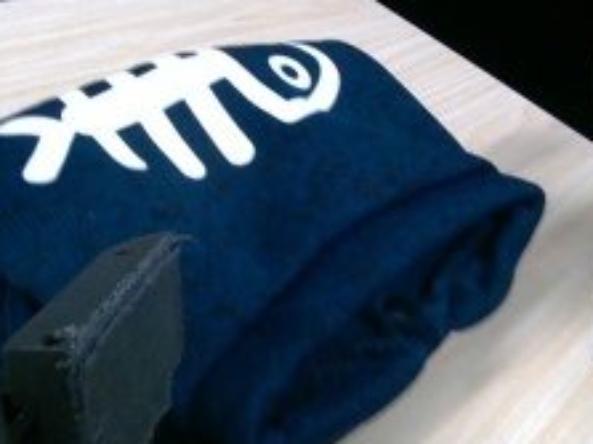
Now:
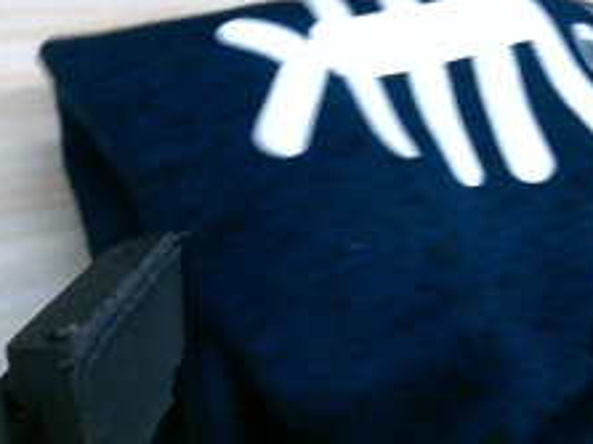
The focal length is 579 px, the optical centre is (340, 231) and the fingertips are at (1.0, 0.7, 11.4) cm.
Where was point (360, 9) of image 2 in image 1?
[92, 91]
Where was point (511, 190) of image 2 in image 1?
[228, 173]
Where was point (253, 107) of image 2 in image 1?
[23, 163]
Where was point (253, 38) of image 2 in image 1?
[21, 127]
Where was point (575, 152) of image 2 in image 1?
[266, 136]
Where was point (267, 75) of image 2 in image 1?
[31, 145]
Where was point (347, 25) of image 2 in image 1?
[87, 104]
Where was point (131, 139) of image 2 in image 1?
out of view
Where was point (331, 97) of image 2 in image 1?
[80, 148]
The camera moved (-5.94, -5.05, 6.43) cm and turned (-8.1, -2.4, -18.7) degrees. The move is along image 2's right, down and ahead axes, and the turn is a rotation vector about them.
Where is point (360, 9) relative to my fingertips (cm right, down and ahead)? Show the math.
Match in image 1: (92, 91)
Lens distortion: small
Corrected for the turn = (92, 91) rotated by (8.1, 2.4, 18.7) degrees = (180, -68)
Shift in x = 180 − 360 = -180 px
Pixels from centre = 180 − 340 = -160 px
Depth = (focal length × move right − pixels from centre × move ahead) ÷ shift = (579 × (-5.94) − (-160) × 6.43) ÷ (-180) = (-3439.26 − (-1028.8)) ÷ (-180) = -2410.46 ÷ (-180) = 13.4 cm
Right of the camera = (x − centre x) × depth ÷ focal length = (360 − 340) × 13.4 ÷ 579 = 0.5 cm
Down from the camera = (y − centre y) × depth ÷ focal length = (9 − 231) × 13.4 ÷ 579 = -5.1 cm
From the fingertips = (right, down, depth) − fingertips = (0.5, -5.1, 13.4) − (1.0, 0.7, 11.4) = (-0.5, -5.8, 2.0) cm
Between the fingers? no
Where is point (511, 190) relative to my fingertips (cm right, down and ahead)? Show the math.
Match in image 1: (228, 173)
Lens distortion: small
Corrected for the turn = (228, 173) rotated by (8.1, 2.4, 18.7) degrees = (288, 61)
Shift in x = 288 − 511 = -223 px
Pixels from centre = 288 − 340 = -52 px
Depth = (focal length × move right − pixels from centre × move ahead) ÷ shift = (579 × (-5.94) − (-52) × 6.43) ÷ (-223) = (-3439.26 − (-334.36)) ÷ (-223) = -3104.9 ÷ (-223) = 13.9 cm
Right of the camera = (x − centre x) × depth ÷ focal length = (511 − 340) × 13.9 ÷ 579 = 4.1 cm
Down from the camera = (y − centre y) × depth ÷ focal length = (190 − 231) × 13.9 ÷ 579 = -1.0 cm
From the fingertips = (right, down, depth) − fingertips = (4.1, -1.0, 13.9) − (1.0, 0.7, 11.4) = (3.1, -1.7, 2.5) cm
Between the fingers? no
